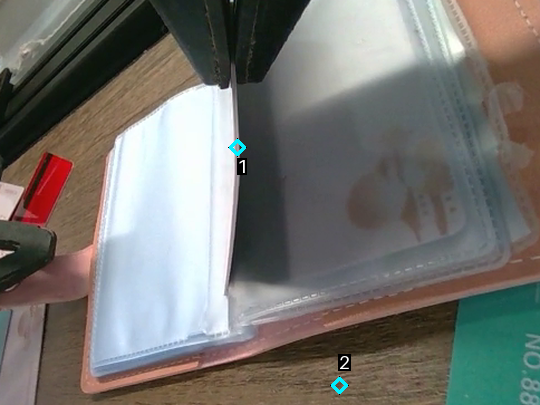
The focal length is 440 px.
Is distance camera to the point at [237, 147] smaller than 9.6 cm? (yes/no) no
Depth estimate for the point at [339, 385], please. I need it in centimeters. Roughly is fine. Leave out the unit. 9
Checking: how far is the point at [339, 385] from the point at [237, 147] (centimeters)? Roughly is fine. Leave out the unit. 7
